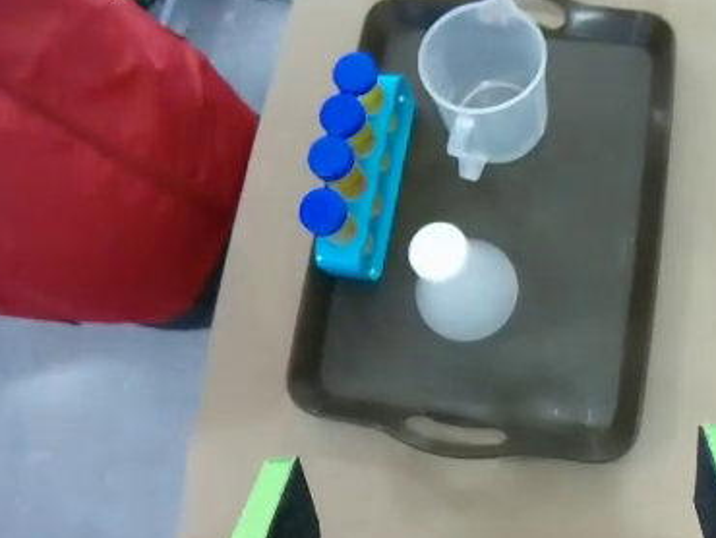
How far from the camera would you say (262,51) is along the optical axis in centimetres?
180.1

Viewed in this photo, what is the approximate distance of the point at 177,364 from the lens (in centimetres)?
168.8

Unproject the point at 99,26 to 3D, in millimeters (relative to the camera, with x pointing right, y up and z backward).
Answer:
(-237, 216, -582)

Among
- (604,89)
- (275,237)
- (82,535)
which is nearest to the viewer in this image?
(604,89)

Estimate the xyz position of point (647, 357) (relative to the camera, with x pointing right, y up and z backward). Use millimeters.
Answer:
(218, -68, -499)

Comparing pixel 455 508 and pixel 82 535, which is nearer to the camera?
pixel 455 508

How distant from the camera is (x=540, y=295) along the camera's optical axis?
56.1cm

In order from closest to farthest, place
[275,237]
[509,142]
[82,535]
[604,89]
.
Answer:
[509,142]
[604,89]
[275,237]
[82,535]

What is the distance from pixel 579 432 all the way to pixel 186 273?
1.615ft

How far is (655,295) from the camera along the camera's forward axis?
50.6 cm

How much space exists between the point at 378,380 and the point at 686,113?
1.168 feet

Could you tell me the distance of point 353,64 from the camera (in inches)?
20.80

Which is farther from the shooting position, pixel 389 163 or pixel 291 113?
pixel 291 113

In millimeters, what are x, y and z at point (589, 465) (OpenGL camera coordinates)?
(181, -157, -524)

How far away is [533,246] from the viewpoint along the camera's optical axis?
0.571 metres

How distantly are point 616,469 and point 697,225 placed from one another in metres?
0.213

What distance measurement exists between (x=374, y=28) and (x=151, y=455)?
1325 mm

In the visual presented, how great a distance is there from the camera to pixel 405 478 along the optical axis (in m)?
0.564

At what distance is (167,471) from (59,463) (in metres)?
0.356

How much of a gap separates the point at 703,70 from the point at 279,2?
1.469 m

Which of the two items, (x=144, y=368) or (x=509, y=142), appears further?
(x=144, y=368)

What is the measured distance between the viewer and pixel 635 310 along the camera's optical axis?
52.8cm

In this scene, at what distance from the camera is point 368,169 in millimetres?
567
